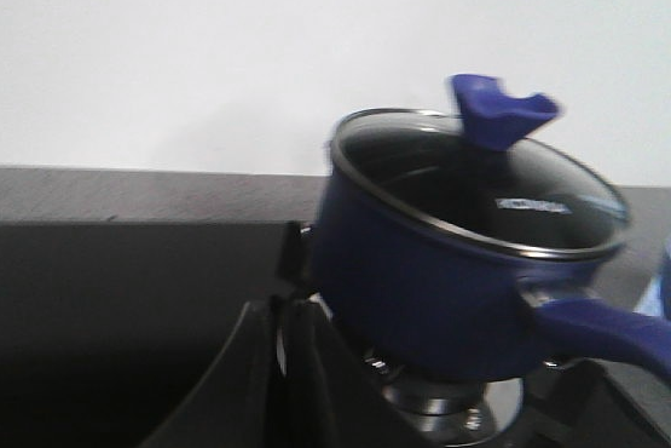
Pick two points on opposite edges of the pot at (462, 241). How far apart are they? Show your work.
Actual size ≈ 16.4 cm
Opposite edges: (489, 381), (493, 79)
Size in the image = √((493 − 489)² + (381 − 79)²) = 302 px
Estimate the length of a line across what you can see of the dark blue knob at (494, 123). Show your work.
Actual size ≈ 3.2 cm
Opposite edges: (486, 148), (505, 94)
Size in the image = √((505 − 486)² + (148 − 94)²) = 57 px
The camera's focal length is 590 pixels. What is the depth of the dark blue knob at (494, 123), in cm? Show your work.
Distance from the camera = focal length × actual size ÷ size in the image = 590 × 3.2 ÷ 57 = 33.1 cm
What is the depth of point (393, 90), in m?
0.617
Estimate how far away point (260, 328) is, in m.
0.098
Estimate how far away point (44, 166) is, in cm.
54.6
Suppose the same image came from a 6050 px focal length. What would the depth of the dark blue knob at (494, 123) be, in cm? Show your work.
Distance from the camera = focal length × actual size ÷ size in the image = 6050 × 3.2 ÷ 57 = 339.6 cm
